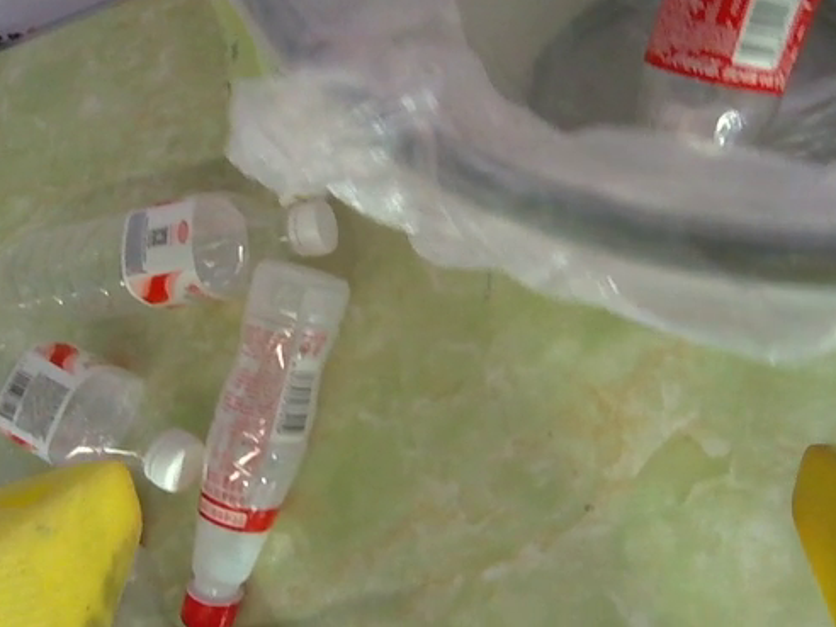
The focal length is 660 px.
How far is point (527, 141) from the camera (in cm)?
11.5
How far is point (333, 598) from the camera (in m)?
0.365
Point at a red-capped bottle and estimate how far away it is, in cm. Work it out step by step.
Pixel: (260, 413)
Opposite edges: (208, 437), (300, 463)
Apparent span = √((300 - 208)² + (463 - 437)²) = 96 px
True span ≈ 5.1 cm
Depth = focal length × true span / apparent span = 660 × 5.1 / 96 = 35.1 cm
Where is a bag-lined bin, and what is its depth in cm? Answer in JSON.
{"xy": [413, 141], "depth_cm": 11.4}
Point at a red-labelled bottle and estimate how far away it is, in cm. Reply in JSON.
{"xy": [736, 22], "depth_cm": 24.2}
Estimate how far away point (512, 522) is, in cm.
35.1
